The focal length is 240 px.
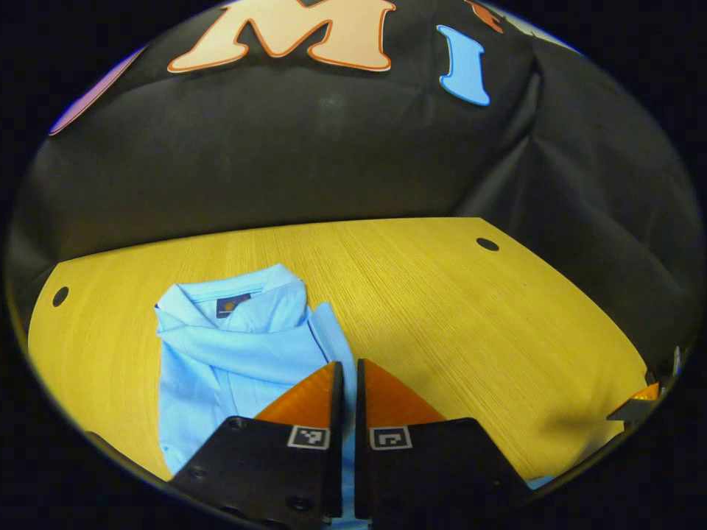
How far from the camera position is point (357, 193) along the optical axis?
0.386 metres

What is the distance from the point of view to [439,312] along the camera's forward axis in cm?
26.3

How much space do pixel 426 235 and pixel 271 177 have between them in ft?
0.932

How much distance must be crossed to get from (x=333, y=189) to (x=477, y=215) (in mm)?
380

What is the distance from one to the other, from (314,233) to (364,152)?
170mm

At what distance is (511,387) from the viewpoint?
6.80 inches

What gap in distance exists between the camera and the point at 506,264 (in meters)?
0.370

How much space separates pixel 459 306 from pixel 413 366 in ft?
0.390

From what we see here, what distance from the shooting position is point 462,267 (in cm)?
34.4

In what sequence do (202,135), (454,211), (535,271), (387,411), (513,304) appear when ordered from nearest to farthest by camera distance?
(387,411) < (202,135) < (513,304) < (535,271) < (454,211)

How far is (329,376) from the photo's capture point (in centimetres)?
11.7

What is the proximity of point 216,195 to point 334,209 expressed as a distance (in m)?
0.197

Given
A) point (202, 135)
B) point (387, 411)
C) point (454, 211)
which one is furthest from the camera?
point (454, 211)

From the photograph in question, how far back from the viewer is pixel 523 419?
5.41 inches

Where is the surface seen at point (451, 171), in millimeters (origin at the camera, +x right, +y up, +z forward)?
(202, 223, 425)

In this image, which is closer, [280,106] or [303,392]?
[303,392]

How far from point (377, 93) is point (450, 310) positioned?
37.4 cm

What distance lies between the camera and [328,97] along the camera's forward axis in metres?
0.256

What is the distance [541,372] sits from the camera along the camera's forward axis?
0.600 feet

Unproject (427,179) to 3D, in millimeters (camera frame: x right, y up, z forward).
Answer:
(144, 191, 417)

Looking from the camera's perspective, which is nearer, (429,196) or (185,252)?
(185,252)

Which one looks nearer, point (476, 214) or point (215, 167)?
point (215, 167)

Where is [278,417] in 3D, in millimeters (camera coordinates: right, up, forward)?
(-31, -70, 73)
